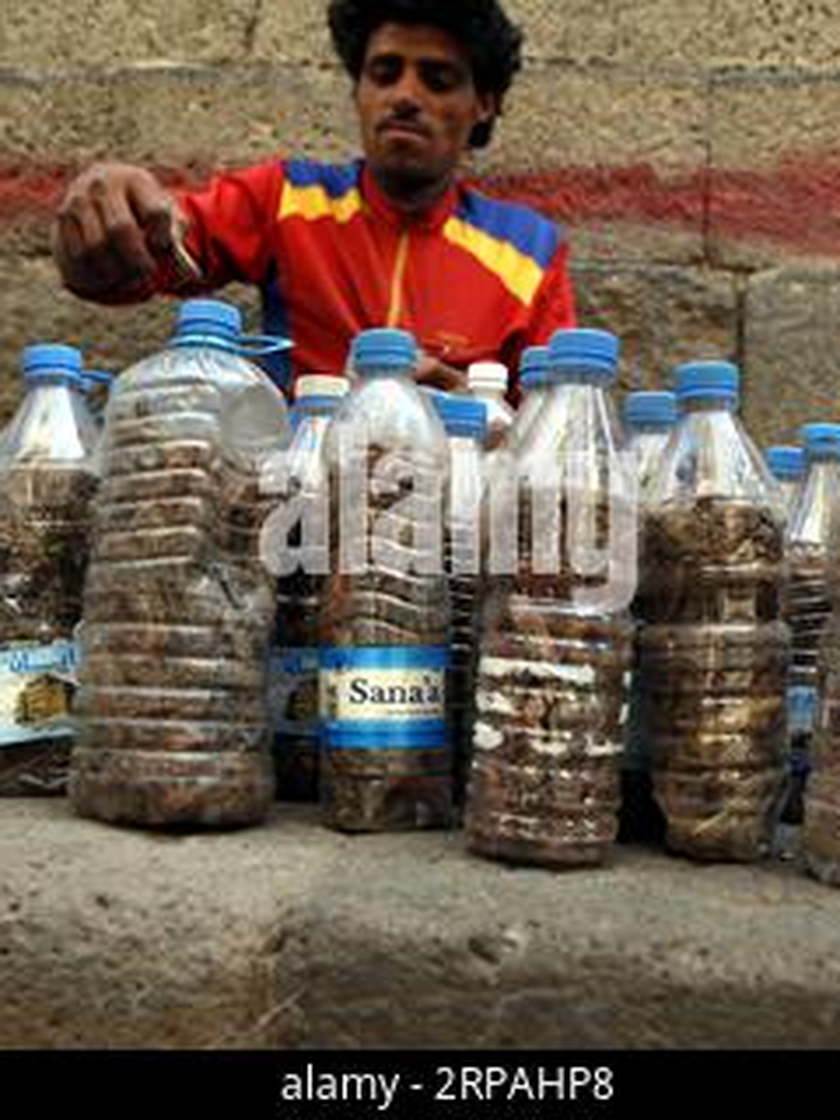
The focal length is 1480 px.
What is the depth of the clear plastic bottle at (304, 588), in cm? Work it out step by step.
Endpoints: (306, 376), (280, 795)
Physical size ≈ 20.7 cm
Size in the image = sqrt((306 - 280)^2 + (795 - 376)^2) = 420 px
Distance from the camera = focal length * physical size / size in the image = 1480 * 20.7 / 420 = 72.9 cm
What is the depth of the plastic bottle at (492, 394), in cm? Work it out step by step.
Endpoints: (483, 360), (497, 447)
Physical size ≈ 5.1 cm
Size in the image = sqrt((497 - 483)^2 + (447 - 360)^2) = 88 px
Distance from the camera = focal length * physical size / size in the image = 1480 * 5.1 / 88 = 85.8 cm
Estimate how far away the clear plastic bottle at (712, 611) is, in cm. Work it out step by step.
Endpoints: (712, 359), (712, 860)
Physical size ≈ 21.9 cm
Size in the image = 860 - 359 = 501 px
Distance from the camera = focal length * physical size / size in the image = 1480 * 21.9 / 501 = 64.7 cm
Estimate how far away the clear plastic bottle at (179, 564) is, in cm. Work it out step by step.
Endpoints: (195, 300), (169, 828)
Physical size ≈ 23.6 cm
Size in the image = sqrt((195 - 169)^2 + (828 - 300)^2) = 529 px
Distance from the camera = focal length * physical size / size in the image = 1480 * 23.6 / 529 = 66.0 cm
